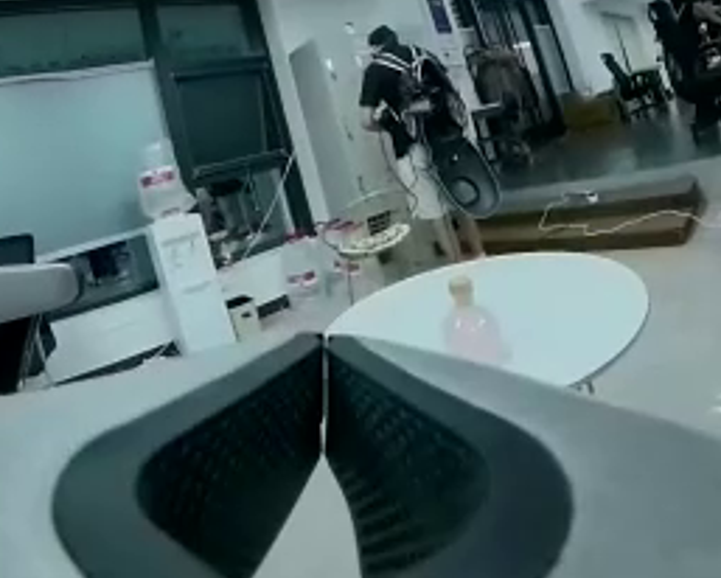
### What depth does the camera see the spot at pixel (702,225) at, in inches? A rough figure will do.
The spot at pixel (702,225) sits about 84 in away.

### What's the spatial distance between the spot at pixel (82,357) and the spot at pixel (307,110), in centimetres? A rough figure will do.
About 227 cm apart.

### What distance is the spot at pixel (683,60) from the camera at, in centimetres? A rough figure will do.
Approximately 256 cm.

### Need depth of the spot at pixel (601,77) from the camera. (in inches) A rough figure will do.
The camera is 240 in from the spot at pixel (601,77).

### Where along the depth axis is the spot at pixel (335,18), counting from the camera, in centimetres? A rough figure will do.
Maybe 314 cm.

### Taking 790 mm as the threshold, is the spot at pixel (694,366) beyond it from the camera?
yes

